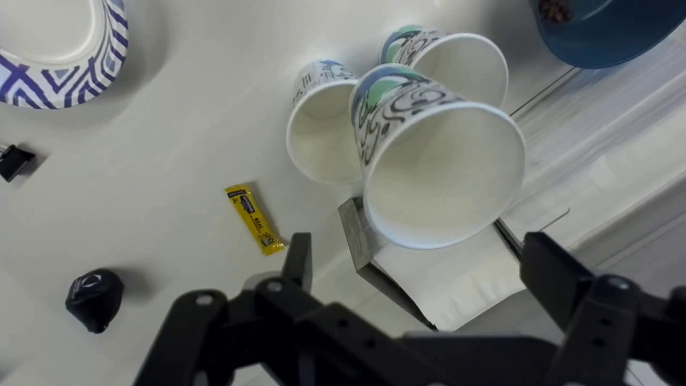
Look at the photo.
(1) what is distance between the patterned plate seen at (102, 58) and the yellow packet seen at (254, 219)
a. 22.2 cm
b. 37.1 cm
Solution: a
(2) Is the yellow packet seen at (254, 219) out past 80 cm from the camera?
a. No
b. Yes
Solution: a
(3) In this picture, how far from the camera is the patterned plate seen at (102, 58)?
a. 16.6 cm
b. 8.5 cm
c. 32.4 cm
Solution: c
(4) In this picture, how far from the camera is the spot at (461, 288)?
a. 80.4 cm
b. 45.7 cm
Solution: b
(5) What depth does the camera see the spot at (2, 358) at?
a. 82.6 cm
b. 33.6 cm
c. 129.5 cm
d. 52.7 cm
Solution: d
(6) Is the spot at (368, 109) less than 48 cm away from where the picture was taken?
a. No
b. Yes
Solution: b
